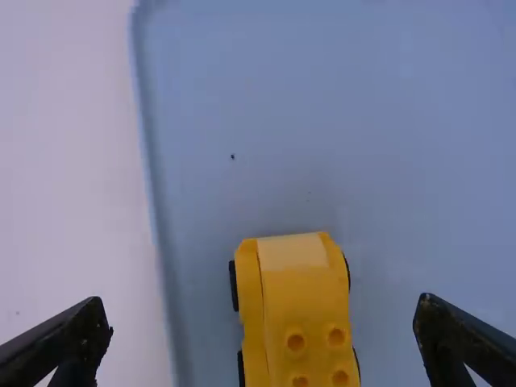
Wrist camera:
* **the yellow car seen at (301, 310) left/right of gripper:** right
